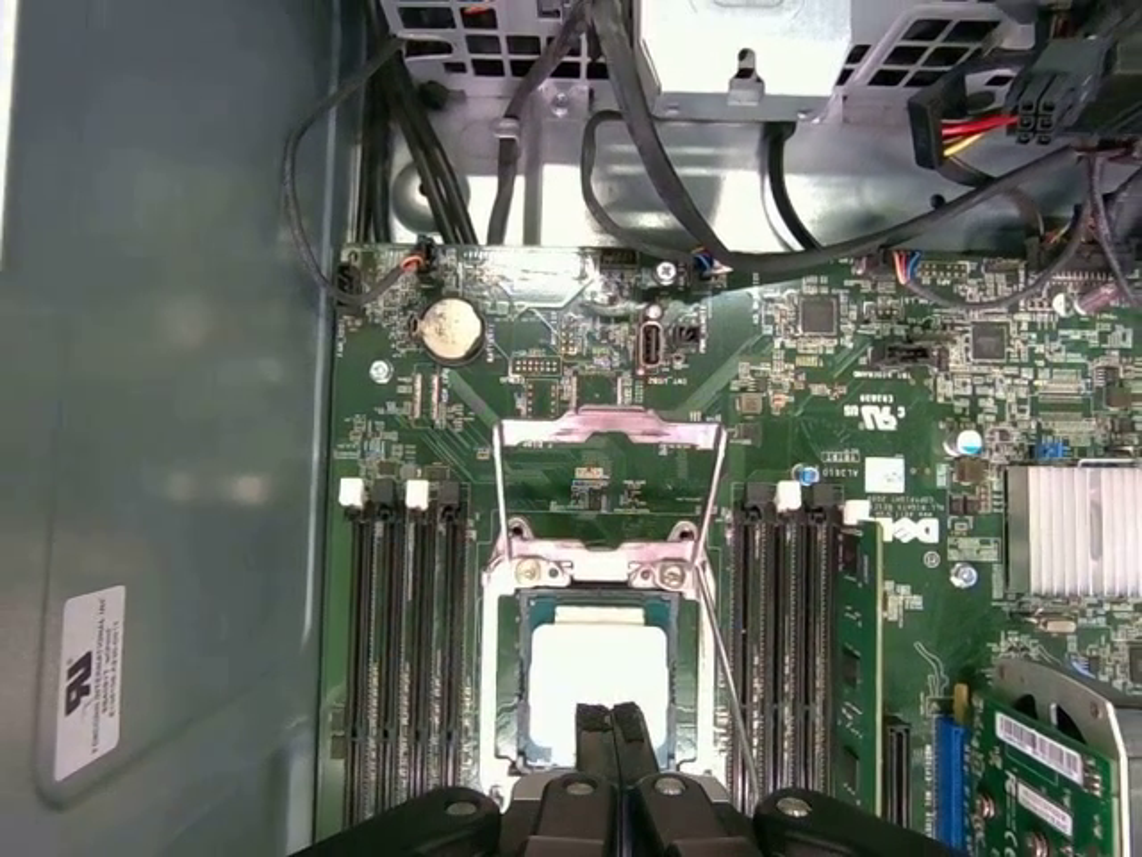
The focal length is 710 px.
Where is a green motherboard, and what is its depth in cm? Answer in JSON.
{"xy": [850, 418], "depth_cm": 23.5}
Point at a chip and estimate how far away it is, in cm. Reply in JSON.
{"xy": [818, 307], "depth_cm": 23.7}
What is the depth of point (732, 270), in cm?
23.8
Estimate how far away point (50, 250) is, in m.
0.11
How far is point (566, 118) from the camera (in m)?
0.26
